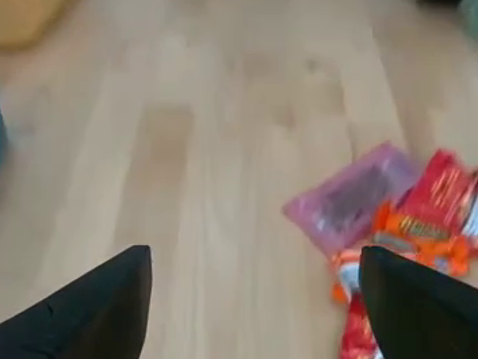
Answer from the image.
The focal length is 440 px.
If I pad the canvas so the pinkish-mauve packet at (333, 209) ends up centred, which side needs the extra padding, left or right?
right

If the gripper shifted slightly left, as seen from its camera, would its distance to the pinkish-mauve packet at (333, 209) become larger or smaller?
larger

